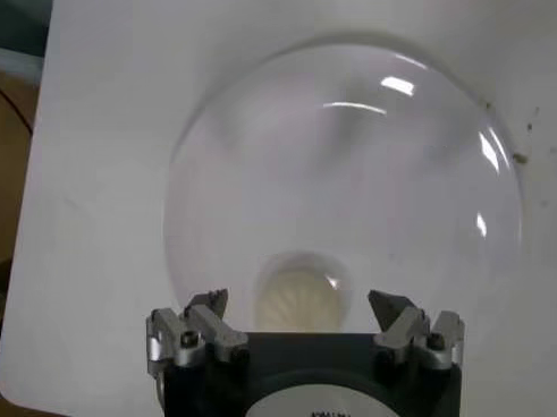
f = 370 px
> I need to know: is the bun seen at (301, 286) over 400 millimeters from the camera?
No
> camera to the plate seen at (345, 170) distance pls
It's roughly 34.2 centimeters from the lens.
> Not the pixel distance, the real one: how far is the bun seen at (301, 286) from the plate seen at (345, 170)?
Somewhere around 11.5 centimeters.
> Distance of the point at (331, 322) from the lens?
35.0 centimeters or so.
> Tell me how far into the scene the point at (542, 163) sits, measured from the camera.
About 34.3 centimeters.
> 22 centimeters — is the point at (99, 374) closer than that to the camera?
No
